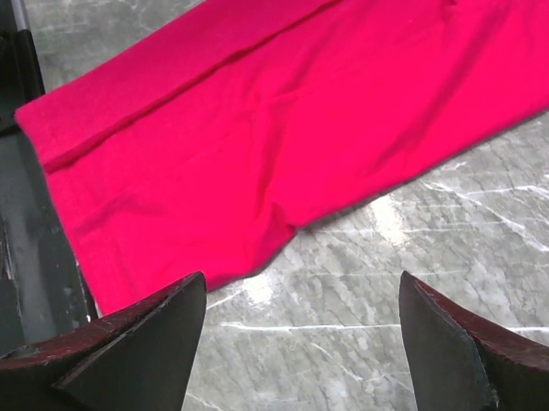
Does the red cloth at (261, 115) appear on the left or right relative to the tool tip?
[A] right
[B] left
B
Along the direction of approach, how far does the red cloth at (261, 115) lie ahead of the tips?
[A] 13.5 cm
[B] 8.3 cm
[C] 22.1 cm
C
